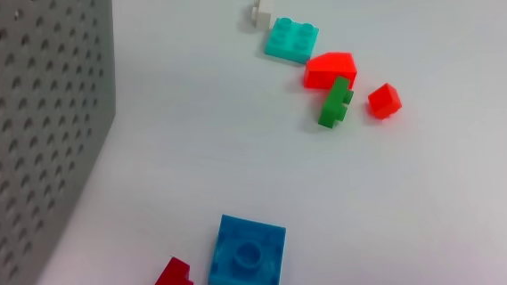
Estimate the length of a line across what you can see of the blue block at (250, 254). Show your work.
True span ≈ 3.1 cm
Edges: (214, 249), (282, 259)
Span in the image = sqrt((282 - 214)^2 + (259 - 249)^2) = 69 px
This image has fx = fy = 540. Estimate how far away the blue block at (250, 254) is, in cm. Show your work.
Distance = focal length * true span / span in the image = 540 * 3.1 / 69 = 24.3 cm
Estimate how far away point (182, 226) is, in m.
0.269
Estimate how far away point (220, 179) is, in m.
0.291
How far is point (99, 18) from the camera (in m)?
0.241
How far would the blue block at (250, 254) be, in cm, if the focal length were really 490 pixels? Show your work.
Distance = focal length * true span / span in the image = 490 * 3.1 / 69 = 22.0 cm
